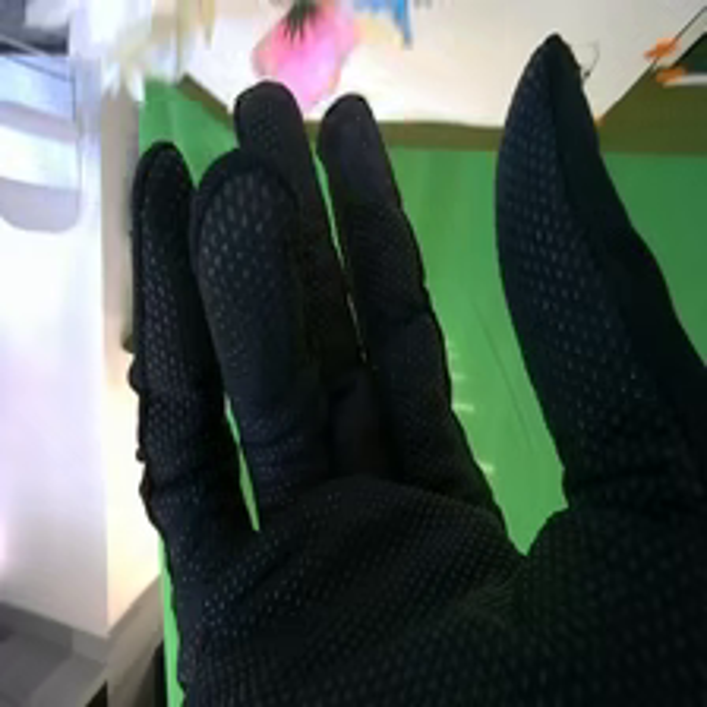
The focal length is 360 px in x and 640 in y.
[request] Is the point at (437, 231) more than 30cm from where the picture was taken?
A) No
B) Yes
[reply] B)
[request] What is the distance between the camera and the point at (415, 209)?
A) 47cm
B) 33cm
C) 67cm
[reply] C)
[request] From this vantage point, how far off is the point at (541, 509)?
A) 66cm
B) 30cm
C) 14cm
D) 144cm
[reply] A)
